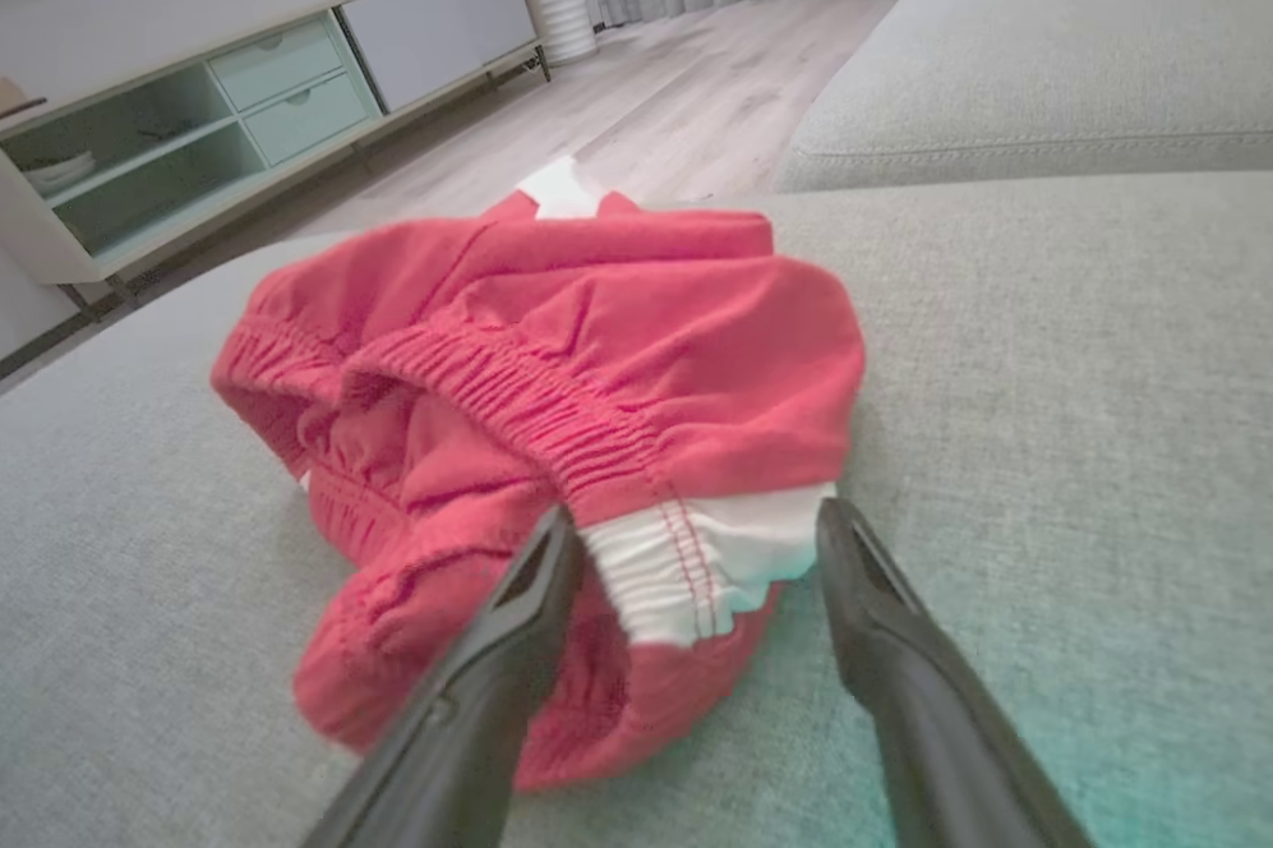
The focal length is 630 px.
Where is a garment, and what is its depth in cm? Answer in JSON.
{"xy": [501, 364], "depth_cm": 12.0}
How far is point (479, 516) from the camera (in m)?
0.104
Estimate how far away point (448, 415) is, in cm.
12.5
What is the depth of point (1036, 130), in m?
0.397
